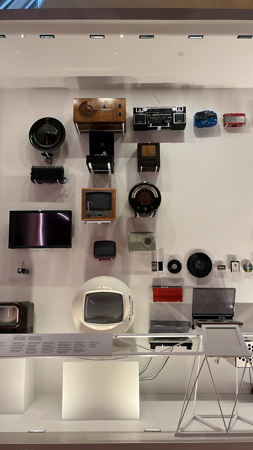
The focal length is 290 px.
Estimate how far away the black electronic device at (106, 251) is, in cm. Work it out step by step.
Endpoints: (93, 250), (116, 250)
Real size ~ 27.2 cm
Size in pixels = 116 - 93 = 23 px
Distance from the camera = focal length * real size / size in pixels = 290 * 27.2 / 23 = 343.0 cm
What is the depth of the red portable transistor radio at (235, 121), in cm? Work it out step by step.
Endpoints: (223, 120), (245, 119)
Real size ~ 28.9 cm
Size in pixels = sqrt((245 - 223)**2 + (120 - 119)**2) = 22 px
Distance from the camera = focal length * real size / size in pixels = 290 * 28.9 / 22 = 381.0 cm
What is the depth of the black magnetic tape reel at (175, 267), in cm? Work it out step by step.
Endpoints: (174, 259), (174, 274)
Real size ~ 18.7 cm
Size in pixels = 274 - 259 = 15 px
Distance from the camera = focal length * real size / size in pixels = 290 * 18.7 / 15 = 361.5 cm
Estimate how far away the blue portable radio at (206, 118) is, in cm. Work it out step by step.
Endpoints: (193, 119), (217, 119)
Real size ~ 30.4 cm
Size in pixels = 217 - 193 = 24 px
Distance from the camera = focal length * real size / size in pixels = 290 * 30.4 / 24 = 367.3 cm
